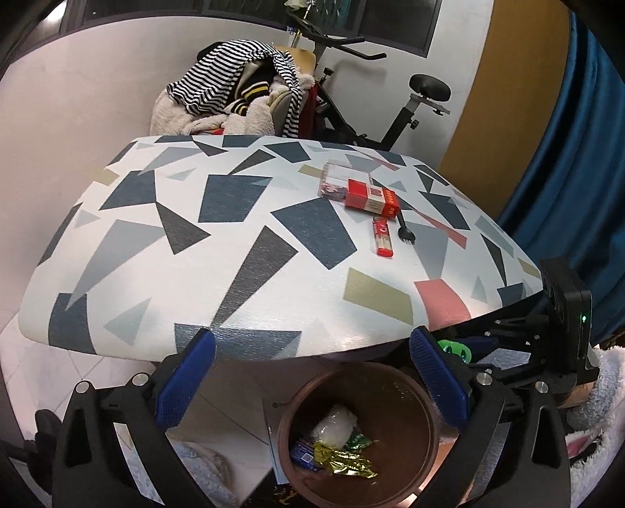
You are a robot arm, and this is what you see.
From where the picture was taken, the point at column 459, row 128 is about 0.612m away.
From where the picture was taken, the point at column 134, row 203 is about 0.298m away.
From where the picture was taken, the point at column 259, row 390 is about 0.585m away.
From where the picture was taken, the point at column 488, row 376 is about 0.062m away.
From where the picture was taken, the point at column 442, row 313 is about 0.266m away.
